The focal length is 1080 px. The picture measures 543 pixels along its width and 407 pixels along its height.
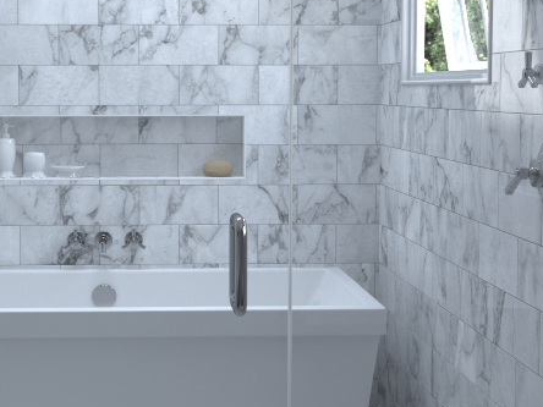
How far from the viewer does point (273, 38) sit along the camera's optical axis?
256 inches

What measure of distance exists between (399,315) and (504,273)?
91 cm

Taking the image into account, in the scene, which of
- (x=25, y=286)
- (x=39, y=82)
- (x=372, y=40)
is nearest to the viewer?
(x=25, y=286)

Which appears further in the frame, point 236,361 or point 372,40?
point 372,40

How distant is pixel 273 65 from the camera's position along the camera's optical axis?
254 inches

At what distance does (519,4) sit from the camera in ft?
18.3

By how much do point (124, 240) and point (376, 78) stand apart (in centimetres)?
184

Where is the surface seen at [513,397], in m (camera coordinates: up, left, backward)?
(-0.85, -1.05, -4.92)

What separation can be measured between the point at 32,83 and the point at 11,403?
80.1 inches

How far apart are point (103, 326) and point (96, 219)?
1.05m

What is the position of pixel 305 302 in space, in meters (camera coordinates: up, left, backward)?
(-0.54, -0.18, -6.02)

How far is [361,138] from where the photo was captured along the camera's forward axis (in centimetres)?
644

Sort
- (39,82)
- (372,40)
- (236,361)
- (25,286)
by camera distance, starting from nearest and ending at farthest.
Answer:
1. (236,361)
2. (25,286)
3. (39,82)
4. (372,40)

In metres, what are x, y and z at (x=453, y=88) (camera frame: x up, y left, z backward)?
(0.61, -0.95, -5.81)

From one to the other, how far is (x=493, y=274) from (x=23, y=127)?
274 cm

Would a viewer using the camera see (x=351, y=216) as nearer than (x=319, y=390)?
No

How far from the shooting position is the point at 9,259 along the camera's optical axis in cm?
581

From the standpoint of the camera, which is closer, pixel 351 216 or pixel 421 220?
pixel 421 220

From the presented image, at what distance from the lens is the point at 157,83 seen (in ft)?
20.5

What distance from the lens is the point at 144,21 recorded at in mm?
6369

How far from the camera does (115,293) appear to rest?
228 inches

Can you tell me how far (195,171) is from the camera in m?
6.22

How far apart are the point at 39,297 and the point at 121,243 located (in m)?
0.54
